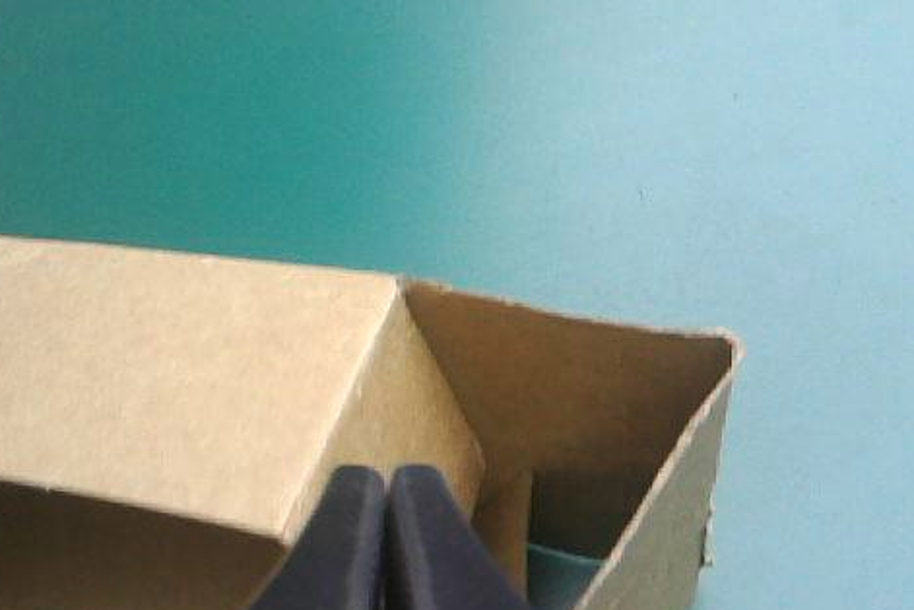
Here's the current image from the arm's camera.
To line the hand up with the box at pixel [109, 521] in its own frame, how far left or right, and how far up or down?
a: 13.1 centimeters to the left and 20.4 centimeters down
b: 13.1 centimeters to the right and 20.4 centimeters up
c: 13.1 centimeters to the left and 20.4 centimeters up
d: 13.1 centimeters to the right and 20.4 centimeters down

a

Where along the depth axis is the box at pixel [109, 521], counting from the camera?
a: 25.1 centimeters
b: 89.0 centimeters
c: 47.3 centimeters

c

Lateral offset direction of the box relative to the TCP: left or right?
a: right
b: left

b

